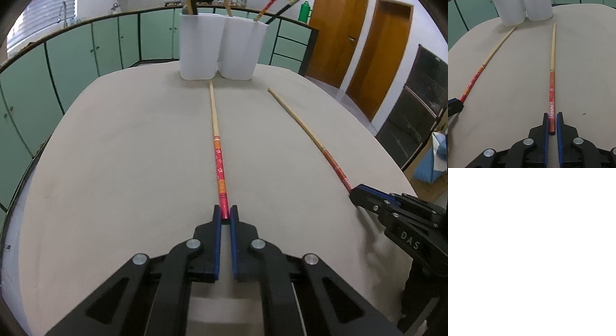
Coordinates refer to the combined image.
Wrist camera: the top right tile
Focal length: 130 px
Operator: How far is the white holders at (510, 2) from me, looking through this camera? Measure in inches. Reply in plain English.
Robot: The distance between the lens and the white holders at (510, 2) is 10.8 in.
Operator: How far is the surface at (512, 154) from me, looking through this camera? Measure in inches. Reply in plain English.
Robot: The distance between the lens and the surface at (512, 154) is 2.7 in.
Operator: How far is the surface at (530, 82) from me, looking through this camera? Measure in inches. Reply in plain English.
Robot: The distance between the lens and the surface at (530, 82) is 6.8 in.
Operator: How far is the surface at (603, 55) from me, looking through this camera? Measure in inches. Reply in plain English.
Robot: The distance between the lens and the surface at (603, 55) is 6.6 in.
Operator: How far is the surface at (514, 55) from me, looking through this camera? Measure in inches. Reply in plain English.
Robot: The distance between the lens and the surface at (514, 55) is 8.9 in.
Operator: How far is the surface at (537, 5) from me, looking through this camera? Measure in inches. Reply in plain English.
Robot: The distance between the lens and the surface at (537, 5) is 10.8 in.
